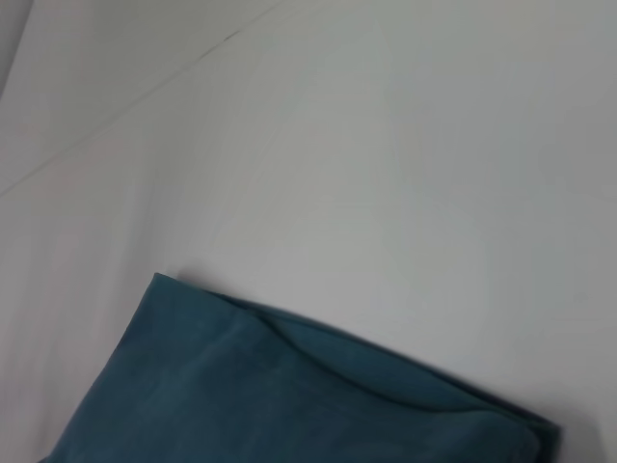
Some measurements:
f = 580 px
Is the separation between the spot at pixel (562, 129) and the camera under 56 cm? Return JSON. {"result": true}
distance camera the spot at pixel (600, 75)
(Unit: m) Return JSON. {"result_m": 0.226}
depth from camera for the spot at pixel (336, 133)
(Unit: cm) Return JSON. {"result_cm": 32.2}
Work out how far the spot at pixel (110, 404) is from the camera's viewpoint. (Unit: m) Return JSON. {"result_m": 0.367}
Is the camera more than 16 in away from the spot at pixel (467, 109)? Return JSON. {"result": false}
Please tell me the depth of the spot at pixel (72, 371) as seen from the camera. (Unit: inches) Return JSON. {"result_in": 17.0}
